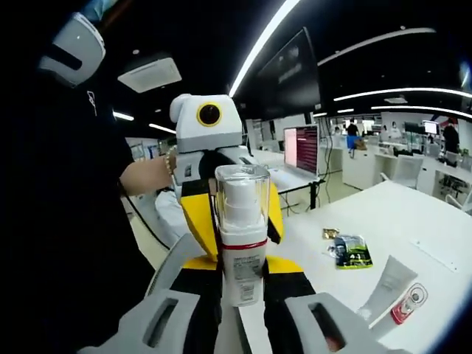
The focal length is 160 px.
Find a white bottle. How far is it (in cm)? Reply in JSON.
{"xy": [243, 184], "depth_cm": 7.1}
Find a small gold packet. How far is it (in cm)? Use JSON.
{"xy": [330, 234], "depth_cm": 47.4}
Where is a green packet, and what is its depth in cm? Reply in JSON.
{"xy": [352, 256], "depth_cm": 34.0}
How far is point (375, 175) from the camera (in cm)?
193.9
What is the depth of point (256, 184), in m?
0.073
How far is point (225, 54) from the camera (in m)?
2.014
